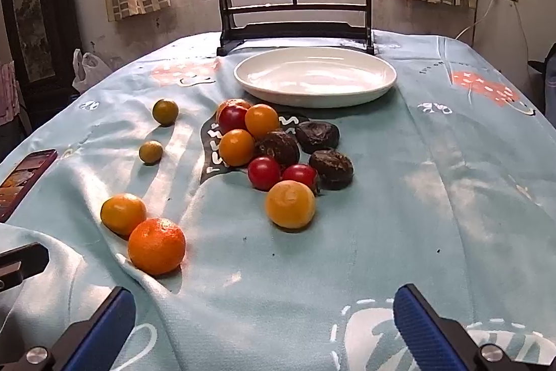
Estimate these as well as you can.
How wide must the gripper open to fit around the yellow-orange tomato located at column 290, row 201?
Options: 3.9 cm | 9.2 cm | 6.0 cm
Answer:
3.9 cm
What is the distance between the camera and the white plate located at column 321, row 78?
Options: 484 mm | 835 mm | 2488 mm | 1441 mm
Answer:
484 mm
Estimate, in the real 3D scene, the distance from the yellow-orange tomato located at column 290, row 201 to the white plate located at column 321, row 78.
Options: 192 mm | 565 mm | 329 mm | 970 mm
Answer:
329 mm
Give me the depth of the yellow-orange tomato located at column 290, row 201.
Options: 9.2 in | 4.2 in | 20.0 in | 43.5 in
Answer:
9.2 in
